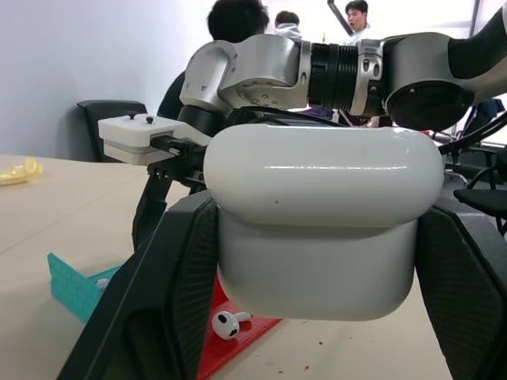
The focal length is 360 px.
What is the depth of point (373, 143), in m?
0.08
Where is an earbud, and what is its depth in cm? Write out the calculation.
Position in the image: (224, 323)
Opposite edges: (218, 312), (239, 329)
Apparent span = √((239 − 218)² + (329 − 312)²) = 27 px
Actual span ≈ 1.8 cm
Distance from the camera = focal length × actual span ÷ apparent span = 360 × 1.8 ÷ 27 = 24.0 cm
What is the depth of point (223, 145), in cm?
7.9
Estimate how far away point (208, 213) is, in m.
0.08
